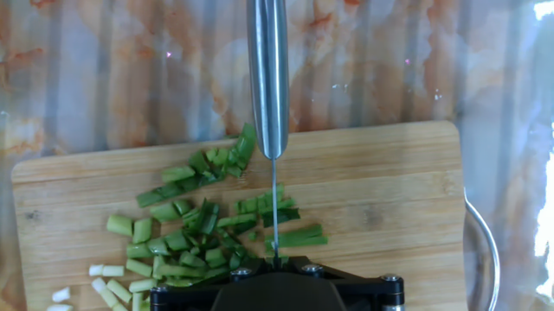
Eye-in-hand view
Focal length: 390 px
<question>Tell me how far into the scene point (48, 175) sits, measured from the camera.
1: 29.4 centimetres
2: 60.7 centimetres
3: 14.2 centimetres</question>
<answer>1: 29.4 centimetres</answer>
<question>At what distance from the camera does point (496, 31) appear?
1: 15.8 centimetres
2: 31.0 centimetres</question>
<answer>2: 31.0 centimetres</answer>
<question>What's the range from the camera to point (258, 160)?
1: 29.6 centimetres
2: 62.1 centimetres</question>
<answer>1: 29.6 centimetres</answer>
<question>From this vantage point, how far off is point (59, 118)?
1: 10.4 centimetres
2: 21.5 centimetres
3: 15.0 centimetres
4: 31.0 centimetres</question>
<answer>4: 31.0 centimetres</answer>
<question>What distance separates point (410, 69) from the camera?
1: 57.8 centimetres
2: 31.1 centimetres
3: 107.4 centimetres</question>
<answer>2: 31.1 centimetres</answer>
